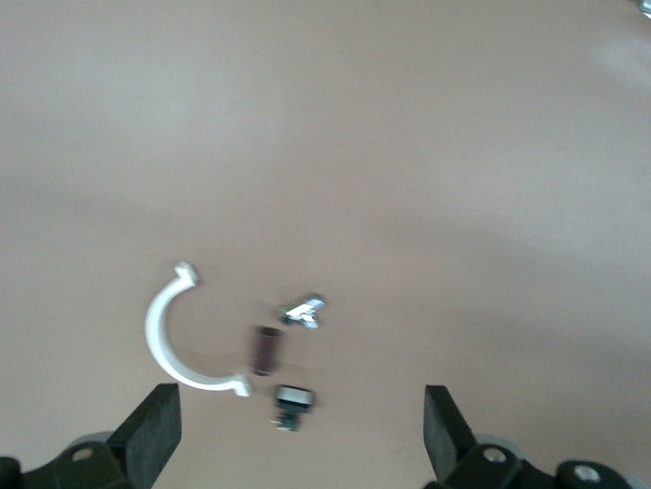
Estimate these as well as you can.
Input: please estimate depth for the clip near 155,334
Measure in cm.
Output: 57 centimetres
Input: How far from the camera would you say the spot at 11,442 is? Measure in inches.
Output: 24 inches
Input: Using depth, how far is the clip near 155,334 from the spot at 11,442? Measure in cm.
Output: 30 centimetres
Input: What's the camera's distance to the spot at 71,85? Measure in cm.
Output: 52 centimetres
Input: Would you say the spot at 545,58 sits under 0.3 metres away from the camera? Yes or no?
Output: no
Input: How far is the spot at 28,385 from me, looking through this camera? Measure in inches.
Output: 24 inches
